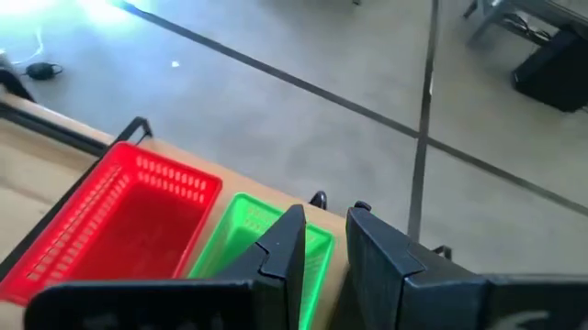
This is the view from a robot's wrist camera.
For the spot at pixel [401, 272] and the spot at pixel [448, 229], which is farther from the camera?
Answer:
spot at pixel [448, 229]
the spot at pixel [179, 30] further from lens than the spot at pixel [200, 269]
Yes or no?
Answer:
yes
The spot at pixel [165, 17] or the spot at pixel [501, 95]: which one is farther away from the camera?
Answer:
spot at pixel [501, 95]
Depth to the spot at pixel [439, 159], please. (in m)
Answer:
1.99
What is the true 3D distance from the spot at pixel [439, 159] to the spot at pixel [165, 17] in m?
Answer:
2.11
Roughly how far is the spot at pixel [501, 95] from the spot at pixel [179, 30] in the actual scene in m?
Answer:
2.64
